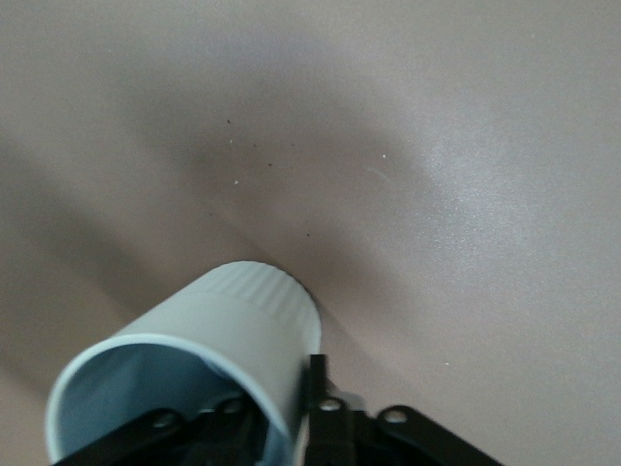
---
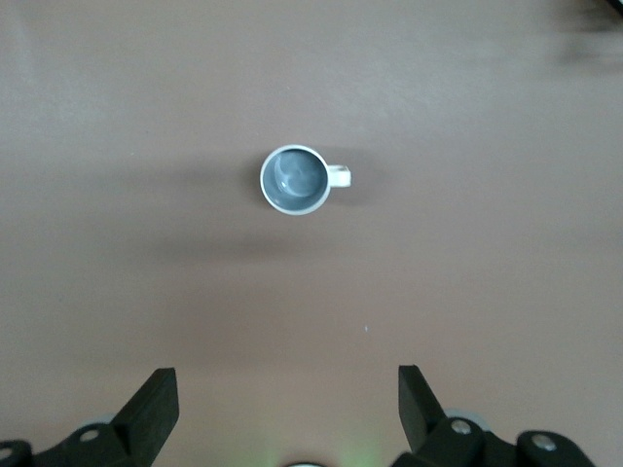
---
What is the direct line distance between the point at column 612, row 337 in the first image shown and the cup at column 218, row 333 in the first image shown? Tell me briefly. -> It's about 18.5 cm.
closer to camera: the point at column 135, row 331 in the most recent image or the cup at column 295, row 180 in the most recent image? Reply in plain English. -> Should be the cup at column 295, row 180 in the most recent image.
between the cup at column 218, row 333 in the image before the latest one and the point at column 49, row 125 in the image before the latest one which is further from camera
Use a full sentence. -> The point at column 49, row 125 in the image before the latest one, it's more distant.
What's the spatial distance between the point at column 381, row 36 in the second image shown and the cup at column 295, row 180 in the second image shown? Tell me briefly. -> Roughly 21.8 cm in a straight line.
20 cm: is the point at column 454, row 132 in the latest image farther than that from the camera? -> yes
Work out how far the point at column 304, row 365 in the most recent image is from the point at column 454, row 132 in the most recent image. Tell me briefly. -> That's roughly 42.8 cm.
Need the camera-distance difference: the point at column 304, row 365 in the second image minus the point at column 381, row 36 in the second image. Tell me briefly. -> 14.3 cm behind.
